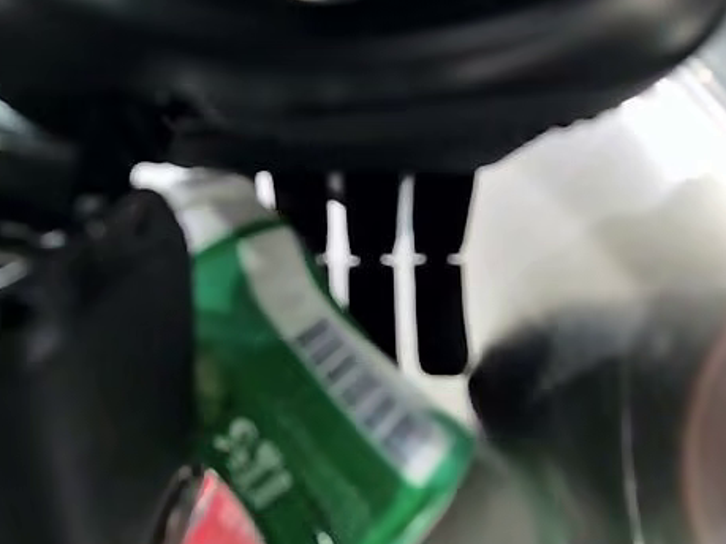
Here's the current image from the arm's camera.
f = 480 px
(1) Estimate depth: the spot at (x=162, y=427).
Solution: 6.9cm.
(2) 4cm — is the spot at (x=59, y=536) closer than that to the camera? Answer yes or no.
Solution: No.
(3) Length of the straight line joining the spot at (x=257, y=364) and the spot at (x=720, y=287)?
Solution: 19.5cm.
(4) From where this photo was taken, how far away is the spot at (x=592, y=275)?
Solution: 13.5cm.
